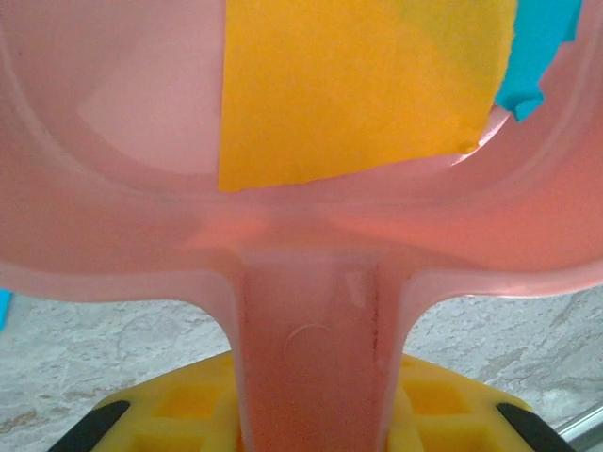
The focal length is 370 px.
> I'd like to know which is nearer the camera: the surface at column 503, row 230 or the surface at column 53, row 365. Answer in a sentence.
I'd say the surface at column 503, row 230.
> the depth at the surface at column 233, row 307? Answer in a sentence.
I'd say 5.4 cm.
> Could you estimate how far the surface at column 152, row 387 is from the camera? Answer in a sentence.
The camera is 6.8 cm from the surface at column 152, row 387.
> closest to cam between the surface at column 357, row 224 and the surface at column 488, row 300? Tell me briefly.
the surface at column 357, row 224
> Where along the depth axis is the surface at column 325, row 410, counting from the camera? Tell me briefly.
6.0 cm or so.
> How far is it from the surface at column 503, row 230 over to the surface at column 357, row 224? Tell me briefly.
Approximately 2.8 cm.
> How far is the surface at column 53, row 365 from the surface at column 325, row 410? Tell me briefly.
Close to 16.3 cm.
